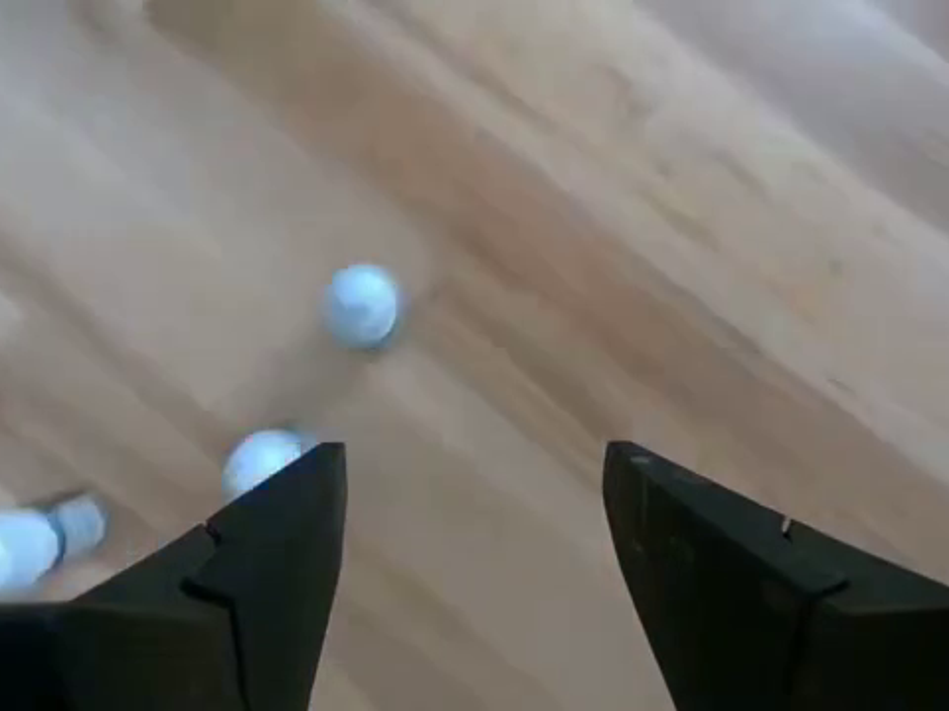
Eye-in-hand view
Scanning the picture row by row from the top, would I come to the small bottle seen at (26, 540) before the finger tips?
no
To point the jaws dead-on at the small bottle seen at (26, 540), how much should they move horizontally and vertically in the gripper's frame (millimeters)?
100 mm to the left and 35 mm down
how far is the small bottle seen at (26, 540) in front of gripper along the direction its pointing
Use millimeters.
26 mm
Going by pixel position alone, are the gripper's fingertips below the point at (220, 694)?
no
